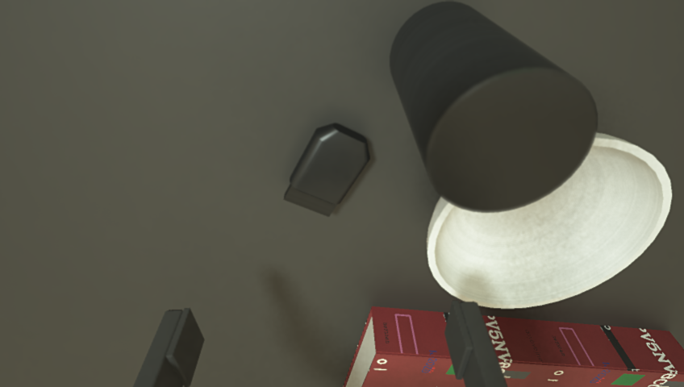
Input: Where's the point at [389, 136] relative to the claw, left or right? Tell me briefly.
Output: I'd say right.
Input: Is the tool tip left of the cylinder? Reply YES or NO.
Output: YES.
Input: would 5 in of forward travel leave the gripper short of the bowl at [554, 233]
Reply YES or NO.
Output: NO.
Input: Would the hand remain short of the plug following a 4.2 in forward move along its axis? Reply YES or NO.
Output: NO.
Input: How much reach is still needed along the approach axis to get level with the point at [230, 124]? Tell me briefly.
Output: Approximately 2.4 in.
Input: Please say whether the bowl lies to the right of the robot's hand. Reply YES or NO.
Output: YES.
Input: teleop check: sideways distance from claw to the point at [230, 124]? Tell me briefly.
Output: Looks like 1.6 in left.
